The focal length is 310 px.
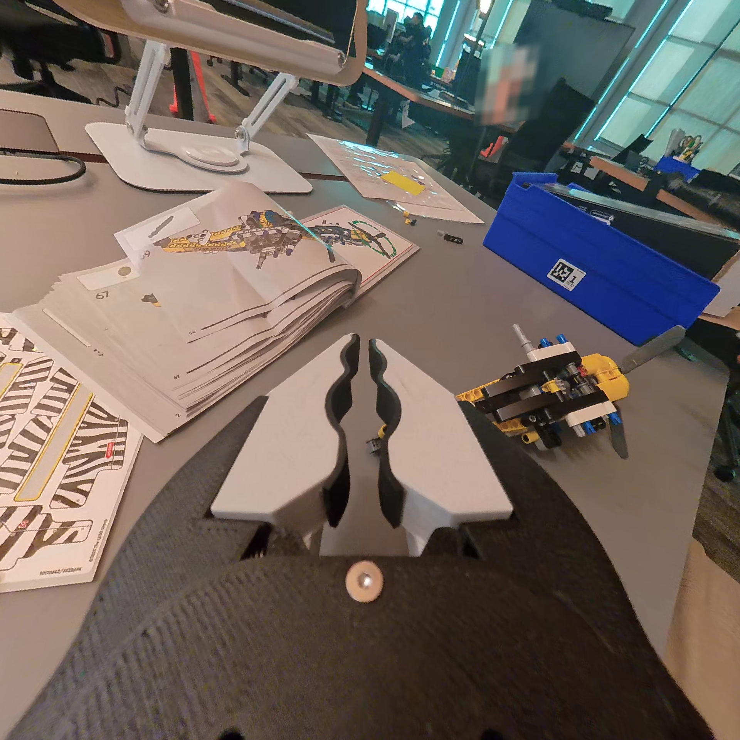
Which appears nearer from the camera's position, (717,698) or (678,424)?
(717,698)

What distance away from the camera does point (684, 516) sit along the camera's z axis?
0.797ft

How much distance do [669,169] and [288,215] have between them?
2.628 meters

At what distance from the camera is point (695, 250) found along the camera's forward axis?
1.242 feet

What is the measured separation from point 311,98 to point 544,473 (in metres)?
5.457

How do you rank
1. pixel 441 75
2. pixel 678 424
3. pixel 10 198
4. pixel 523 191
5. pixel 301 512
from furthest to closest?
pixel 441 75 → pixel 523 191 → pixel 678 424 → pixel 10 198 → pixel 301 512

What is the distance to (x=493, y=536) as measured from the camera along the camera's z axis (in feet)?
0.198

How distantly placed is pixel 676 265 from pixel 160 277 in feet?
1.727

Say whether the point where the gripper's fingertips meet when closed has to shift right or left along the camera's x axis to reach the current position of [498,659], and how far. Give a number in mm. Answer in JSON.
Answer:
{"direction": "right", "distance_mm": 18}

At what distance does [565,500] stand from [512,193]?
493 millimetres

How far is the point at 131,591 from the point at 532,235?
1.760 ft

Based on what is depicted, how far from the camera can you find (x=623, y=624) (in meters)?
0.049

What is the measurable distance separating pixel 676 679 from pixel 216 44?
1.737 feet

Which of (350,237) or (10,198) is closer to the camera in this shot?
(10,198)

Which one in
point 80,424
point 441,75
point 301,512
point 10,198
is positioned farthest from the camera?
point 441,75

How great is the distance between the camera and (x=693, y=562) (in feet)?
0.731

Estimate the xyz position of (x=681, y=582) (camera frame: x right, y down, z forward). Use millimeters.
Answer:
(208, 142, 207)

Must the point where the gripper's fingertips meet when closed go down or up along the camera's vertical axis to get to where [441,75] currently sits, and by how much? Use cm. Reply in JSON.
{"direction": "up", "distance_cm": 424.1}

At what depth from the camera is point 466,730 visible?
0.121ft

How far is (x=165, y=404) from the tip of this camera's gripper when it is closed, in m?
0.122

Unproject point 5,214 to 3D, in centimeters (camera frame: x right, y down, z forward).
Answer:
(-27.5, -11.8, 23.5)

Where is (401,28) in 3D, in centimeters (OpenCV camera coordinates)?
(20.1, -215.8, 196.3)

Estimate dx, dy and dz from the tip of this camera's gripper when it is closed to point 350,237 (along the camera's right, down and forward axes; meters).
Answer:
(-0.023, -0.148, 0.227)

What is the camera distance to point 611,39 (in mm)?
4109

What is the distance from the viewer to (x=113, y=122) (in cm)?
39.0

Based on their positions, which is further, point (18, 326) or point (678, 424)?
point (678, 424)

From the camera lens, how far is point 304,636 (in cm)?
4.4
